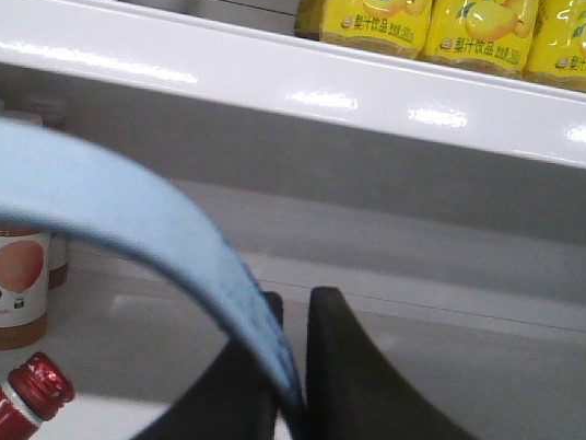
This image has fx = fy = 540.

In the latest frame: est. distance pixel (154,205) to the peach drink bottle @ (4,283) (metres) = 0.43
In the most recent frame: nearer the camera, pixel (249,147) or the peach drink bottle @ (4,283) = peach drink bottle @ (4,283)
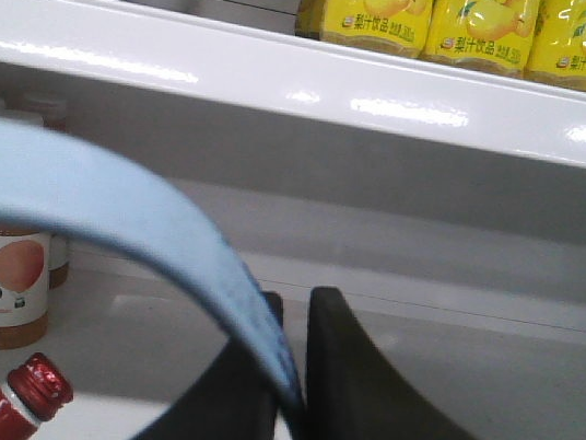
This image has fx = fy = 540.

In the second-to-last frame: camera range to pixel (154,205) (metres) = 0.08
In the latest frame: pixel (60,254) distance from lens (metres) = 0.55
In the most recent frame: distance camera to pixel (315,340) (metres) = 0.10
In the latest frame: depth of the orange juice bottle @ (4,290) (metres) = 0.45
